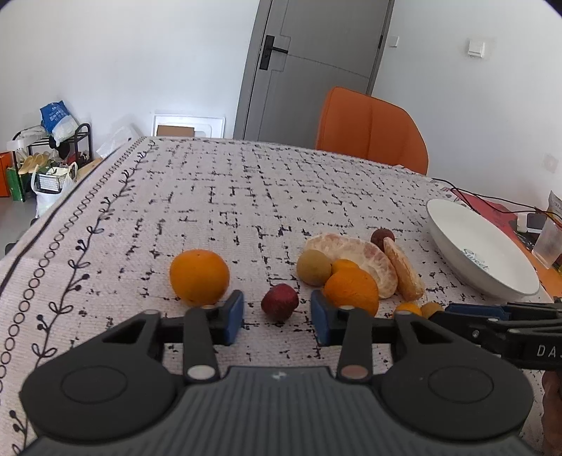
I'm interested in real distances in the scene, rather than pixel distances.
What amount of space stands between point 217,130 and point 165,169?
4.502ft

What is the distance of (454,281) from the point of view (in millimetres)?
239

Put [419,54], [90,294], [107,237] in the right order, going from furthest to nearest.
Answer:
[419,54] > [107,237] > [90,294]

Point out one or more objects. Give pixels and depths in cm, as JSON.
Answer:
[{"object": "tabletop", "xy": [218, 196], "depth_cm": 27.6}, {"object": "small red fruit", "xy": [280, 301], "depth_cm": 15.6}]

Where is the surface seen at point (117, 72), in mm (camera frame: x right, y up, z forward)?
(-1004, 1008, 1158)

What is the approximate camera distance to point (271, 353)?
0.473 ft

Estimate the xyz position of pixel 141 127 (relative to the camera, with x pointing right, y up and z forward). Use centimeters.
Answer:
(-88.5, 69.0, 141.7)

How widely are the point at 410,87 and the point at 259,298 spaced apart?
5.147 ft

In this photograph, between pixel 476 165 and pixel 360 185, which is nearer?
pixel 360 185

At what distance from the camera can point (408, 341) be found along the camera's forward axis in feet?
0.23

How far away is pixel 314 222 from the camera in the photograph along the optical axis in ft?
0.90

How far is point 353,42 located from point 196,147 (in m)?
1.60

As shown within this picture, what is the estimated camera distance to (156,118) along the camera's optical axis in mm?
1397

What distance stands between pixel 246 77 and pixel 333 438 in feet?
5.55

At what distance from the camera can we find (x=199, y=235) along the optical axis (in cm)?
21.6

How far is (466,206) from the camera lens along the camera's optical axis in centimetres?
44.5

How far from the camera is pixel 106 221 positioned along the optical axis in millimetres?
202

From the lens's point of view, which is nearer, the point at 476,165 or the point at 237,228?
the point at 237,228
